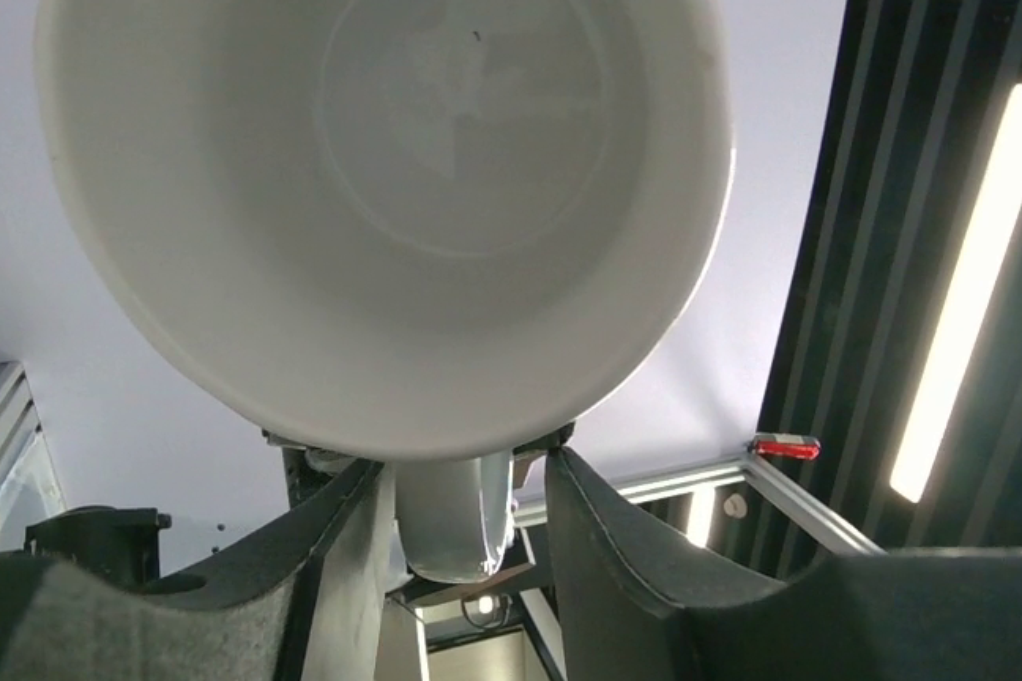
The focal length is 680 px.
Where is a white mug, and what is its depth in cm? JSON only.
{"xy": [391, 167], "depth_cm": 12.7}
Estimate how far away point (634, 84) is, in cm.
10.6
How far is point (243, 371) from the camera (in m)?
0.098
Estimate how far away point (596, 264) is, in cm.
11.3
